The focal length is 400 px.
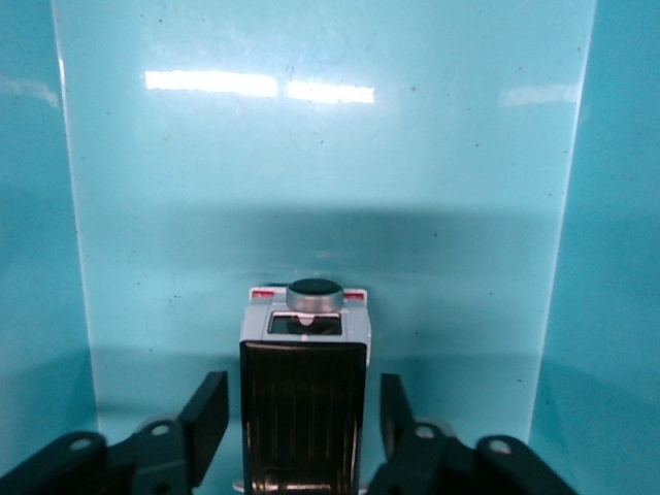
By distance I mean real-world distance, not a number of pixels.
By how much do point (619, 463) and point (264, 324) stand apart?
14.2cm

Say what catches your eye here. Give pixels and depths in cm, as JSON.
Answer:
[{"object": "white jeep toy", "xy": [305, 402], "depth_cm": 14.0}, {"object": "turquoise bin", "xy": [321, 155], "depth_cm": 17.4}]

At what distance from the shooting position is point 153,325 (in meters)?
0.186

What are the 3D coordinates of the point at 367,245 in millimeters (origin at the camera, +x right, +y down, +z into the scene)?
(16, -1, 183)

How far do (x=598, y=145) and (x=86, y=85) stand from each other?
21.3 centimetres

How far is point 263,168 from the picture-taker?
174 millimetres

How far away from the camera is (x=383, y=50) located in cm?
16.6

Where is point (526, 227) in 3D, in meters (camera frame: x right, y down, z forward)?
(0.090, -0.010, 0.184)

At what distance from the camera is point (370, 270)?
0.185 m

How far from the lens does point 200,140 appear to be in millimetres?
170

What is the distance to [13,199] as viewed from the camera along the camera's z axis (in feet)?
0.466

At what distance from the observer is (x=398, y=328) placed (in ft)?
0.629

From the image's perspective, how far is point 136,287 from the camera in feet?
0.597

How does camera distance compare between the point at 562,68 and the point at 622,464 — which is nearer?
the point at 622,464

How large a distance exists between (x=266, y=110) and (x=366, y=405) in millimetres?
147

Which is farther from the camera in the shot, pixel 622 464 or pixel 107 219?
pixel 107 219

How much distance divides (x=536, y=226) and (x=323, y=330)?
113 mm
